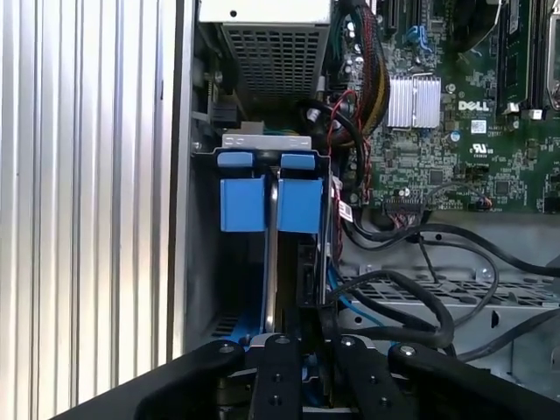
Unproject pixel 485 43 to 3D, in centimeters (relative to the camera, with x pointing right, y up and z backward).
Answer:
(18.1, 15.1, -30.1)

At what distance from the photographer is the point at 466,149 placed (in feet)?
0.996

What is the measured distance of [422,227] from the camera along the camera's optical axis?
300mm

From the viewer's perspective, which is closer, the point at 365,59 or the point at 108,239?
the point at 365,59

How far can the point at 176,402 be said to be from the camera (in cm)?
8.5

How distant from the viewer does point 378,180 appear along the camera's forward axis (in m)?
0.305

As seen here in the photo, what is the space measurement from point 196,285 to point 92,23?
0.298 m

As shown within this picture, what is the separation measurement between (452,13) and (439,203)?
166 mm

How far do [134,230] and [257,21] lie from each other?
9.45 inches

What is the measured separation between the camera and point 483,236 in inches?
12.44

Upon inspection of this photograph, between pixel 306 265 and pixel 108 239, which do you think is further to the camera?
pixel 108 239

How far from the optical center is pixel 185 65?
0.159 metres

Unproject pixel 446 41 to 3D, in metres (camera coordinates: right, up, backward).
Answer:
(0.147, 0.152, -0.301)

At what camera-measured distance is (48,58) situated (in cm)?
33.3

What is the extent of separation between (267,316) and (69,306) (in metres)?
0.250

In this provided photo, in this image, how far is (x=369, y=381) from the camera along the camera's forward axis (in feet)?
0.277

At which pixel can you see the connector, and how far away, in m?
[311,280], 0.178 m

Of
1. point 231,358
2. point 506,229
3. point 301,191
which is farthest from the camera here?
point 506,229
